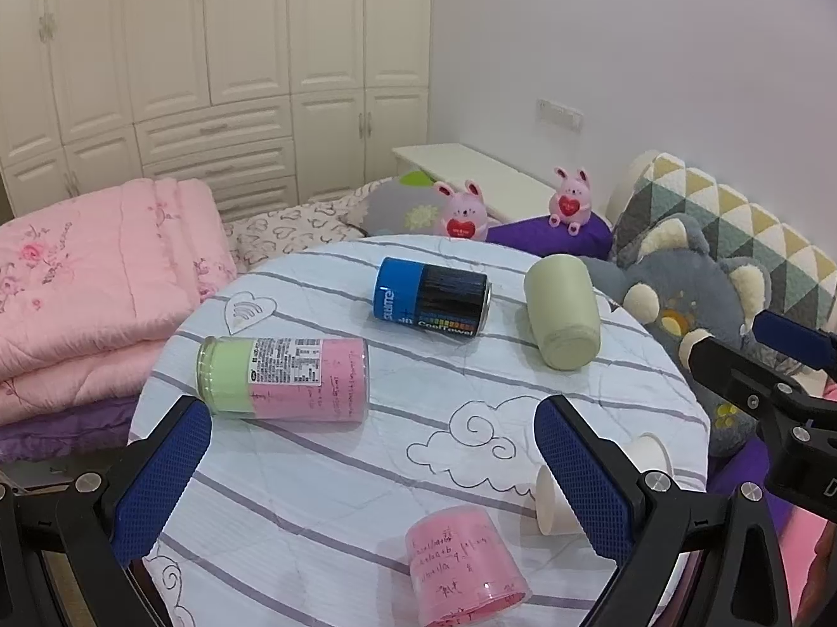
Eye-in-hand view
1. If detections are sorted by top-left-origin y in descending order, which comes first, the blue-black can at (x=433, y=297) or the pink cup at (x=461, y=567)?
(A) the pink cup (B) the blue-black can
(A)
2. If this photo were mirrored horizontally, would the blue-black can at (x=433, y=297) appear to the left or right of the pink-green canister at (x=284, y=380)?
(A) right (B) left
(B)
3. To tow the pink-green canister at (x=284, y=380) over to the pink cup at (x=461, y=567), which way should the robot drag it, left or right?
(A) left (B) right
(B)
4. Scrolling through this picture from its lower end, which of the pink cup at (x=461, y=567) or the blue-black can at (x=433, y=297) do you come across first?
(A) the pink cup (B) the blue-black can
(A)
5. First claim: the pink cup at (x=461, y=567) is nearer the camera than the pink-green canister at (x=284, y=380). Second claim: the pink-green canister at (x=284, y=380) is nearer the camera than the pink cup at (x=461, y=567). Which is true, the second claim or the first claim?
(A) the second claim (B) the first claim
(B)
